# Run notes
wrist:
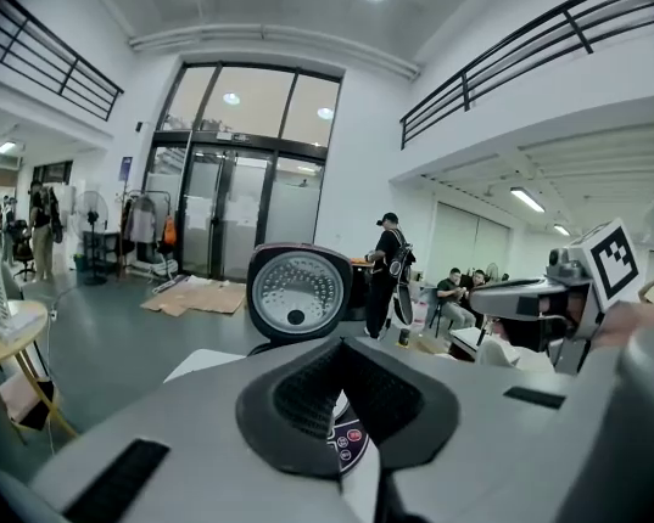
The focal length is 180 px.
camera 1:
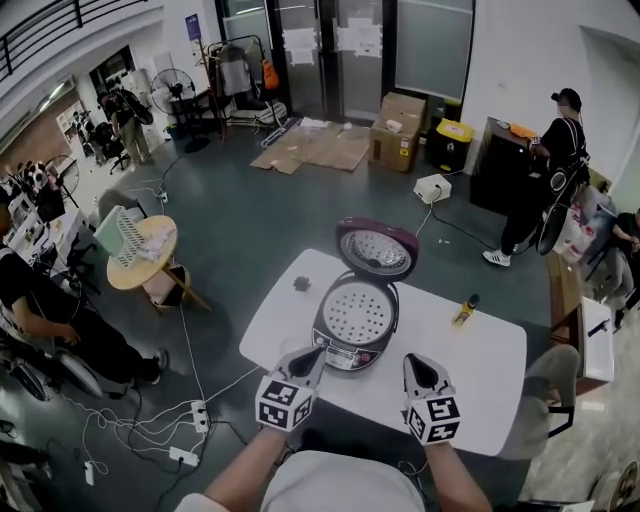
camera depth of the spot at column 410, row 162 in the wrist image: 239 cm
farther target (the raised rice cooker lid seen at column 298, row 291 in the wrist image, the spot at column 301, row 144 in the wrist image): The spot at column 301, row 144 in the wrist image
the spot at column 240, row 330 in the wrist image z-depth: 201 cm
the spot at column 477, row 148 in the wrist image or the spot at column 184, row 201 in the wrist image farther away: The spot at column 184, row 201 in the wrist image
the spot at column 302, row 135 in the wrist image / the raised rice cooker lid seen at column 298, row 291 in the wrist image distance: 343 cm
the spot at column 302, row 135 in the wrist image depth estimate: 292 cm
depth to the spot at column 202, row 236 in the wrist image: 299 cm
